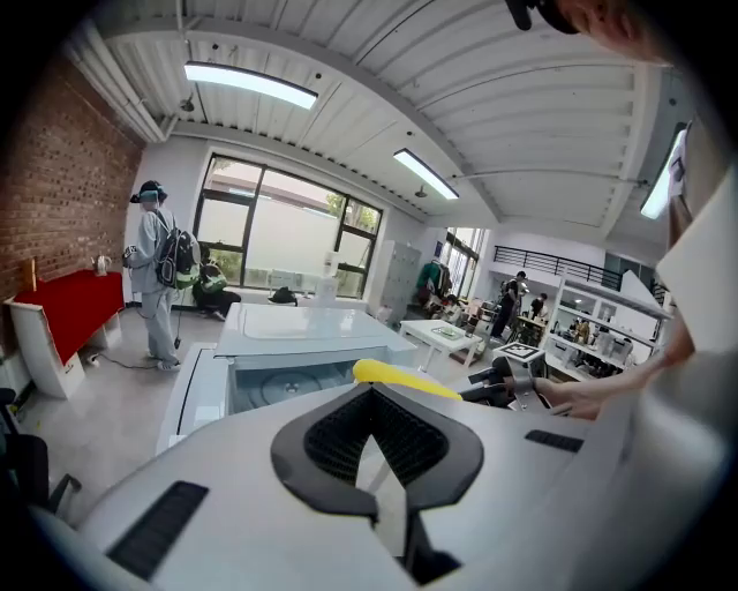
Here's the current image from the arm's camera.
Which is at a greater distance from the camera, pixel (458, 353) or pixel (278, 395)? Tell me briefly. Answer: Pixel (458, 353) is more distant.
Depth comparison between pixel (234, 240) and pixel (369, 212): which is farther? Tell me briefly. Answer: Pixel (369, 212) is deeper.
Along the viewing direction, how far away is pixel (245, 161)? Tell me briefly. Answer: Its depth is about 2.10 metres.
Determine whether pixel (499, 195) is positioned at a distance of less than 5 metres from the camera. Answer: Yep
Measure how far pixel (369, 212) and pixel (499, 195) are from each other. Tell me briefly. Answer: I get 2.60 metres.
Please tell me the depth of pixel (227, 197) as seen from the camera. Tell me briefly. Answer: The camera is 2.17 metres from pixel (227, 197).
